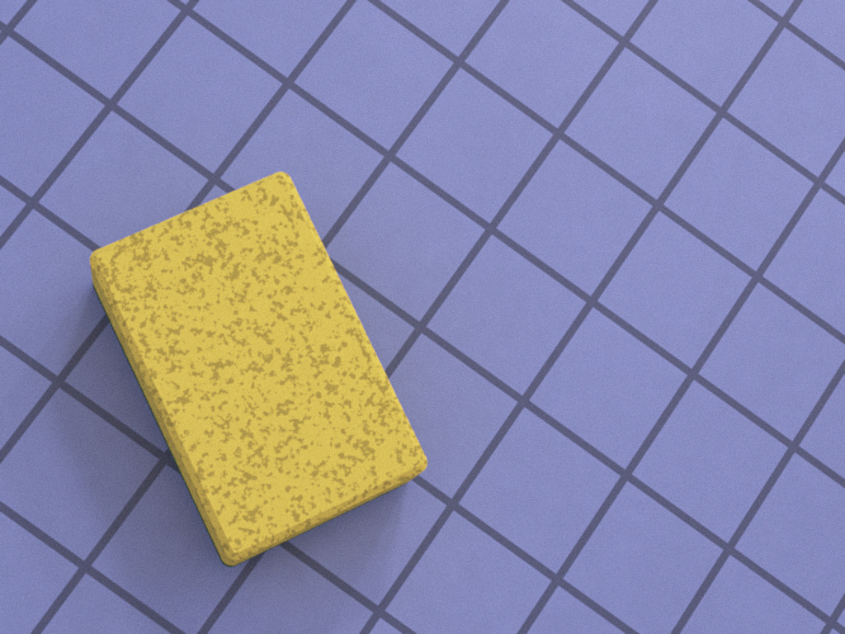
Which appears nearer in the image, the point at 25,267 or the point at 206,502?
the point at 206,502

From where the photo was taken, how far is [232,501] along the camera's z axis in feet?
1.70

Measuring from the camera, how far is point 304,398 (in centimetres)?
52.6

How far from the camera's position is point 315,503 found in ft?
1.71

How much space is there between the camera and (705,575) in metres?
0.57

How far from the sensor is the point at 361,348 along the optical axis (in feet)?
1.74

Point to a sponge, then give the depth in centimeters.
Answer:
(256, 367), 52.6 centimeters

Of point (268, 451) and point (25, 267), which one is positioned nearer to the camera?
point (268, 451)

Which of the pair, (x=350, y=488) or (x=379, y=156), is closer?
(x=350, y=488)

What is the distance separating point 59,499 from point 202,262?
8.8 centimetres

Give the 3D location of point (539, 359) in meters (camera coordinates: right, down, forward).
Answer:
(0.038, 0.014, 0.579)

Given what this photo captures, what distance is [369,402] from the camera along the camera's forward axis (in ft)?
1.74

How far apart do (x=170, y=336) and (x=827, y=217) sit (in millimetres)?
231

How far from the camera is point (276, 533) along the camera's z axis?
0.52 metres

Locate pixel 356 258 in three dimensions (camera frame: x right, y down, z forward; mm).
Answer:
(-22, -19, 576)

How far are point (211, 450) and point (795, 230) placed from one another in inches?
8.54

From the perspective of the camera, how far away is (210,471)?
0.52 m

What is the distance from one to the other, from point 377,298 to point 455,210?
4.0 cm
